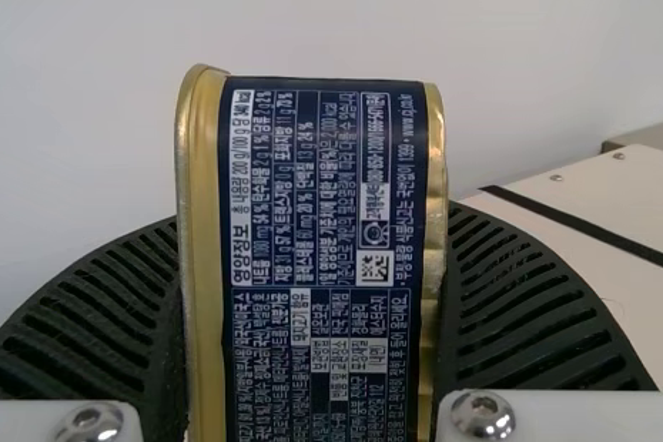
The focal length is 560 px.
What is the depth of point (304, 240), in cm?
9.8
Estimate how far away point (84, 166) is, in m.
0.393
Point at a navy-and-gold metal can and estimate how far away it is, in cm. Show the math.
Pixel: (314, 188)
Opposite edges: (183, 291), (441, 280)
Apparent span = √((441 - 183)² + (291 - 280)²) = 258 px
Real span ≈ 4.6 cm
Depth = focal length · real span / apparent span = 560 · 4.6 / 258 = 10.0 cm
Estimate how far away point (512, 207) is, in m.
0.550
